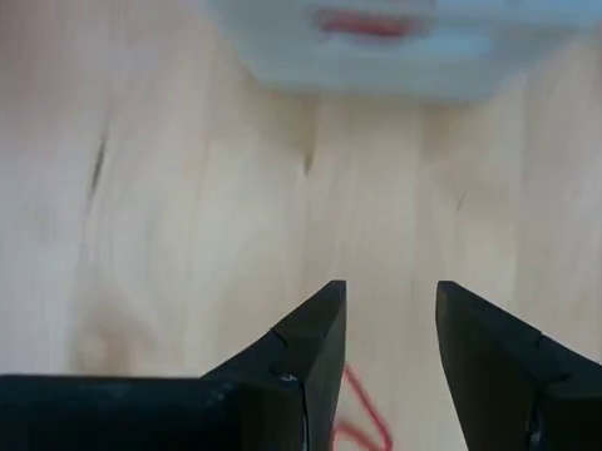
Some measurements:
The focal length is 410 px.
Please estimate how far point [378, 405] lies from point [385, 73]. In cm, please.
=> approx 13.6 cm
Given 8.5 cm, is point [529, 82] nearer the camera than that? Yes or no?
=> no
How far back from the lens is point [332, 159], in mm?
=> I'd say 175 mm.
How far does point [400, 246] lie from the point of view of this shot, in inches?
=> Roughly 6.8 in from the viewpoint.
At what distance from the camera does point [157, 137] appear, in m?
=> 0.176 m or so.
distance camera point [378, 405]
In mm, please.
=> About 170 mm from the camera.
